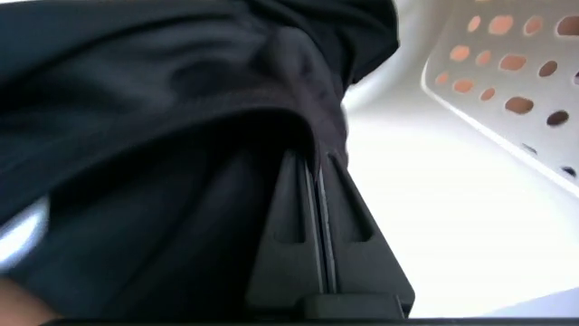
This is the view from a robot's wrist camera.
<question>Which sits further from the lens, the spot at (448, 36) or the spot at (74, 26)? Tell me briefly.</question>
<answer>The spot at (448, 36) is farther.</answer>
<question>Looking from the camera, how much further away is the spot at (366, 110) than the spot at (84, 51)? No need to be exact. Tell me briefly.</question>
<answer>About 0.22 m.</answer>
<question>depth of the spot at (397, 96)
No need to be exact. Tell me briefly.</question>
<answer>It's roughly 0.35 m from the lens.</answer>
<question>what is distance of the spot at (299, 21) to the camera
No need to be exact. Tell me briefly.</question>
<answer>It's about 0.31 m away.</answer>
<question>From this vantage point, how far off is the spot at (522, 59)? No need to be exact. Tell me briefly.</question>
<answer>Roughly 0.25 m from the viewpoint.</answer>
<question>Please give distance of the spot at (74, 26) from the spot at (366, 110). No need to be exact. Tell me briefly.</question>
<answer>Just about 0.30 m.</answer>
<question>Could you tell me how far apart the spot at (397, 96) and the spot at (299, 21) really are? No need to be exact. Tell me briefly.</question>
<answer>About 0.15 m apart.</answer>
